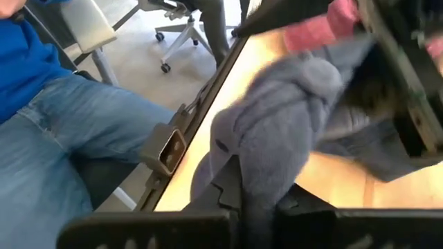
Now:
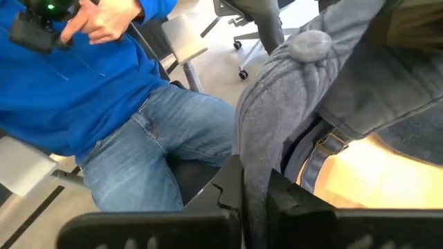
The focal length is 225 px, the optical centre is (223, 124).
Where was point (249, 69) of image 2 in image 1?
[172, 63]
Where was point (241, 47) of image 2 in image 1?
[164, 39]
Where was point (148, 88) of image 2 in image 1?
[42, 78]
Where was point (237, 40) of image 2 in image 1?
[159, 31]
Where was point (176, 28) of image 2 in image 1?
[79, 10]
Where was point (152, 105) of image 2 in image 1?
[48, 98]
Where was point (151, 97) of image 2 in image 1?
[46, 88]
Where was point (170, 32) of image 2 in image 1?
[72, 16]
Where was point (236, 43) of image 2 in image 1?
[158, 34]
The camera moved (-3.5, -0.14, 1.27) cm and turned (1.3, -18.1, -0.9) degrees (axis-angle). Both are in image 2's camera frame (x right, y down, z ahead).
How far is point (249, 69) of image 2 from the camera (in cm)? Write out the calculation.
Same point in image 1: (172, 63)
Lens distortion: small
With the camera's turn undone = (172, 63) rotated by (-1.3, 18.1, 0.9) degrees = (245, 69)
Disparity in x = 245 − 249 = -4 px, too small to triangulate
Depth by eye ≈ 160.4 cm
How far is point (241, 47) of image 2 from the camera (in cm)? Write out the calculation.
Same point in image 1: (164, 39)
Lens distortion: small
With the camera's turn undone = (164, 39) rotated by (-1.3, 18.1, 0.9) degrees = (238, 47)
Disparity in x = 238 − 241 = -3 px, too small to triangulate
Depth by eye ≈ 181.4 cm
